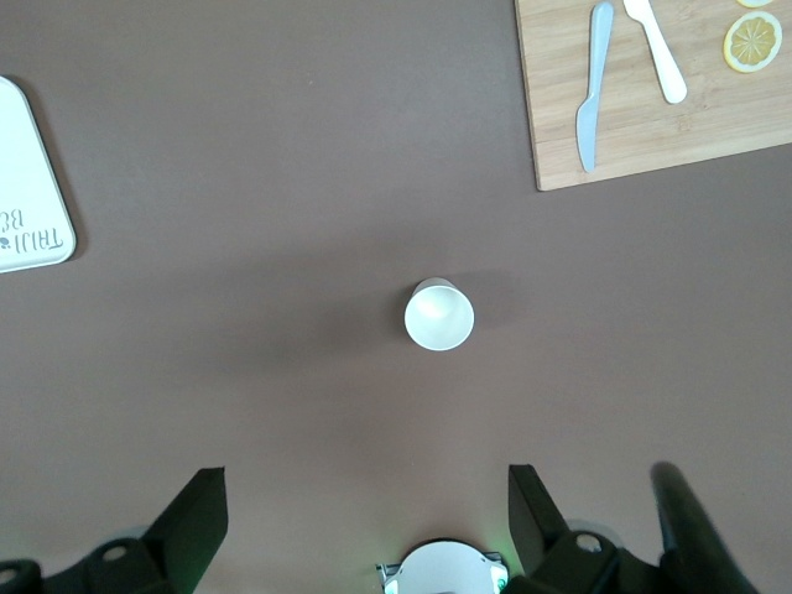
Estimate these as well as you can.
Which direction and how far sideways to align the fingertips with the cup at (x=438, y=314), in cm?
6.1 cm to the right.
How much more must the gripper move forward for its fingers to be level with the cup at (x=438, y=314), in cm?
39.7 cm.
